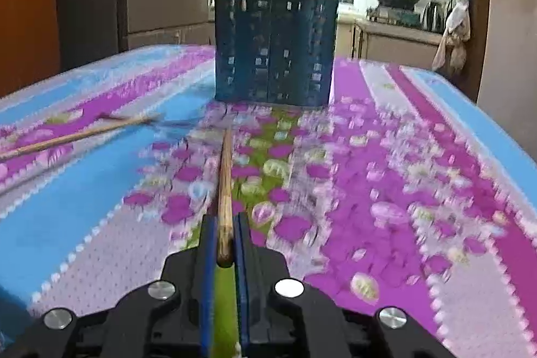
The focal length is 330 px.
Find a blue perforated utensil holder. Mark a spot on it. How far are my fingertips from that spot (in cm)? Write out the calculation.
Where the fingertips would meet: at (227, 237), depth ≈ 12.9 cm
Blue perforated utensil holder: at (276, 42), depth ≈ 36.6 cm
Forward = object depth - fingertip depth = 36.6 - 12.9 = 23.7 cm
Right of the fingertips ≈ 5.7 cm
Down from the fingertips ≈ -15.4 cm
Distance = √(forward² + right² + down²) = √(23.7² + 5.7² + (-15.4)²) = 28.8 cm
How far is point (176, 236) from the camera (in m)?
0.19
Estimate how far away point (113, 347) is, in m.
0.06
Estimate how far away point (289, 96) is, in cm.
38.9
